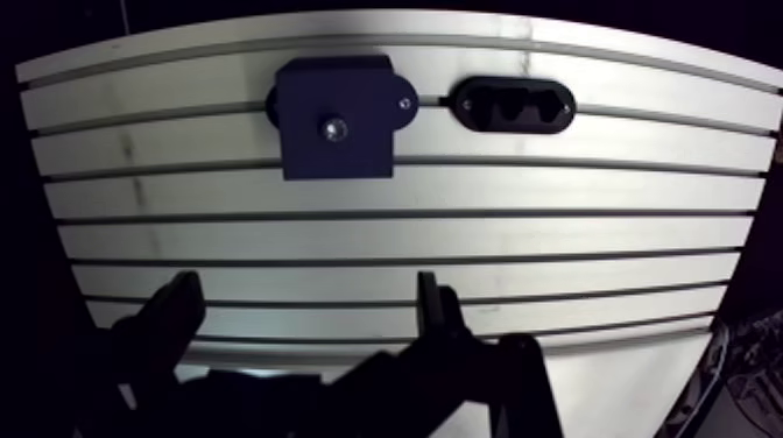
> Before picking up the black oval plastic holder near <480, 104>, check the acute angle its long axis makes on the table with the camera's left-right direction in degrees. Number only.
1
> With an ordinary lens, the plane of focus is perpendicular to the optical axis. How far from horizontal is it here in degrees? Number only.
28
